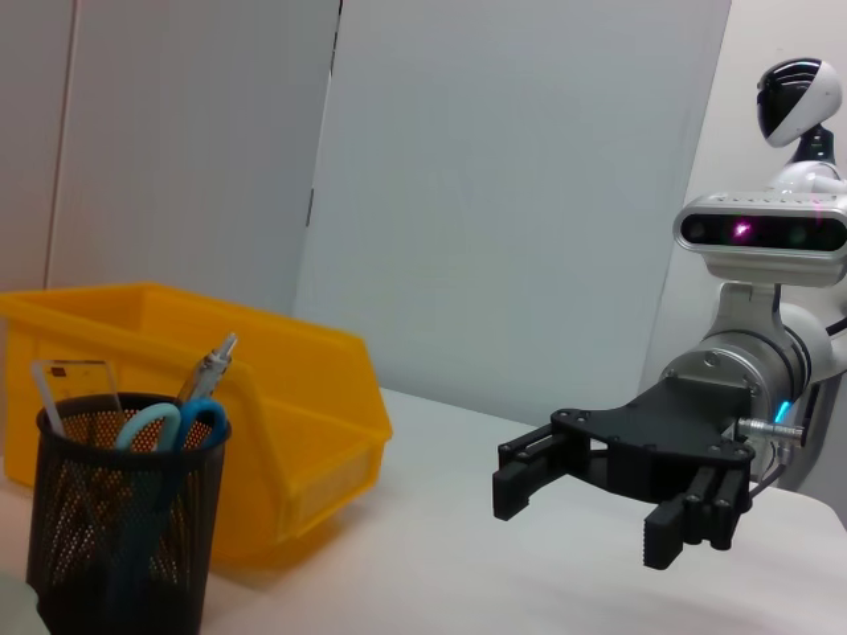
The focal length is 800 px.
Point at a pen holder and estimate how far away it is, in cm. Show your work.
Position in the image: (122, 528)
Endpoints: (33, 511), (213, 524)
Apparent span = √((213 - 33)² + (524 - 511)²) = 180 px
True span ≈ 7.6 cm
Depth = focal length · true span / apparent span = 800 · 7.6 / 180 = 33.8 cm
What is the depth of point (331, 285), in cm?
94.9
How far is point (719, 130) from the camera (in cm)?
249.8
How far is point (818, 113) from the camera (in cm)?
201.3
